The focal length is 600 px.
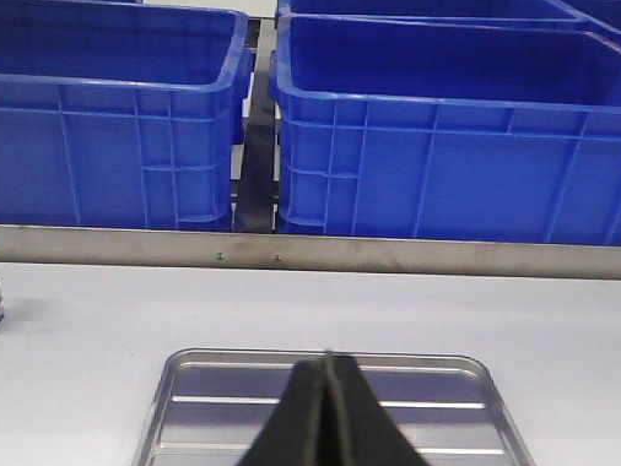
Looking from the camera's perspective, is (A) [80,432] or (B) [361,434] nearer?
(B) [361,434]

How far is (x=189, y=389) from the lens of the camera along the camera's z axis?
1.384 feet

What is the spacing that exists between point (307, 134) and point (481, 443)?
30.2 cm

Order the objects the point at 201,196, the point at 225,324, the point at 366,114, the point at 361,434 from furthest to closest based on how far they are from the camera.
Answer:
the point at 201,196, the point at 366,114, the point at 225,324, the point at 361,434

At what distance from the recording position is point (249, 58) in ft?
2.208

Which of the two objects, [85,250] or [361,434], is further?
[85,250]

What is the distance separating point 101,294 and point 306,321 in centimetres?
18.5

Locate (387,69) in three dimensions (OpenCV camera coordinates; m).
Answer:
(0.106, -0.225, 0.835)

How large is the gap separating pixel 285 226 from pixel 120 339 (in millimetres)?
202

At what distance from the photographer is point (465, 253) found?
0.614 m

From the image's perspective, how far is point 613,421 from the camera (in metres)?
0.420

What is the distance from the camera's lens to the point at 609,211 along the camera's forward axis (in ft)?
1.977

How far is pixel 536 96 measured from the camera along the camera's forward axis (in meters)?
0.856

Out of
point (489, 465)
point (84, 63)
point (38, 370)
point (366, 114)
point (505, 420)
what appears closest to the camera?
point (489, 465)

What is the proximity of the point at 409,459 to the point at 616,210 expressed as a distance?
59.7 centimetres

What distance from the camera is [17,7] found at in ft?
2.543

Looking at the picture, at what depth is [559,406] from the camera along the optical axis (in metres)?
0.432

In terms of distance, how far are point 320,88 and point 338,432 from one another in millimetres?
793

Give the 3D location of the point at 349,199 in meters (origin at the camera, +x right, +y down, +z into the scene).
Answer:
(0.038, -0.033, 0.592)

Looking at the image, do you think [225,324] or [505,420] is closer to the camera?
[505,420]

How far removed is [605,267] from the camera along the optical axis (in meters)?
0.621

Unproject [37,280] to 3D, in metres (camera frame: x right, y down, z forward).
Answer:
(-0.250, 0.043, 0.559)

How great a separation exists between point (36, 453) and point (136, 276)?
228 mm
